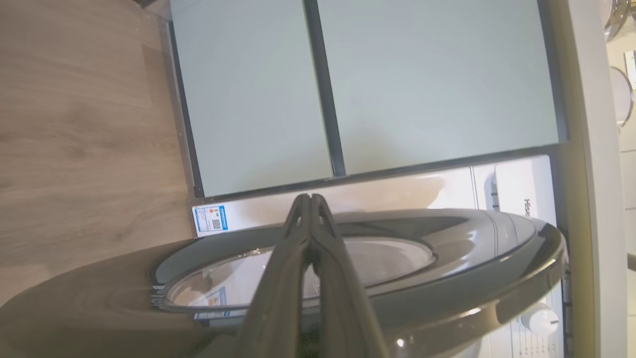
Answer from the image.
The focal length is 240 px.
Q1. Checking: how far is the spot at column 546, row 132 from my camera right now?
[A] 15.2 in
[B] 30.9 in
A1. A

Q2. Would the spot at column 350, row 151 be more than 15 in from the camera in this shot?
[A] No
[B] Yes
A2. B

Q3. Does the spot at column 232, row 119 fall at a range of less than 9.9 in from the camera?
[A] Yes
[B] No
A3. B

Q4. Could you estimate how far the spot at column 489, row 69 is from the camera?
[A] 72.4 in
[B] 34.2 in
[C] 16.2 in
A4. C

